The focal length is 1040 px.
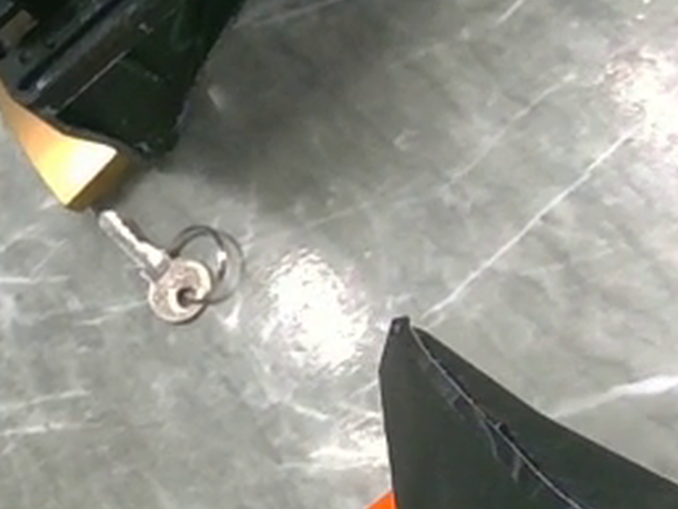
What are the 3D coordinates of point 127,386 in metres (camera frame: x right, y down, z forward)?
(-0.063, 0.040, 0.305)

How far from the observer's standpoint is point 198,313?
299 mm

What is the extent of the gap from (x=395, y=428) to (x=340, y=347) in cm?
14.0

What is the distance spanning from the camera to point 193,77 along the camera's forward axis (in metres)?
0.284

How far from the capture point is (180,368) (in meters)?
0.299

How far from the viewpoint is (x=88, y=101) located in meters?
0.260

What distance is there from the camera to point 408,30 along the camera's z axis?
29.1 cm

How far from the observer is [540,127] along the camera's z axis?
0.272 meters

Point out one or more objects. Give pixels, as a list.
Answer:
- brass padlock [61, 153]

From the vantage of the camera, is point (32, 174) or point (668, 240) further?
point (32, 174)

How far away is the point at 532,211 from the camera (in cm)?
26.8

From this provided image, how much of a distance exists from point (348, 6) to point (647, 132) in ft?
0.300

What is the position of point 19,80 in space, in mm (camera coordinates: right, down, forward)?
(-73, -40, 229)

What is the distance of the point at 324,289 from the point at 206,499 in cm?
6.7

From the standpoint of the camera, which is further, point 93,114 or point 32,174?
point 32,174

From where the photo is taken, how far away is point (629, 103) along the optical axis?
0.264 metres

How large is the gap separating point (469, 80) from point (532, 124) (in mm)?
22
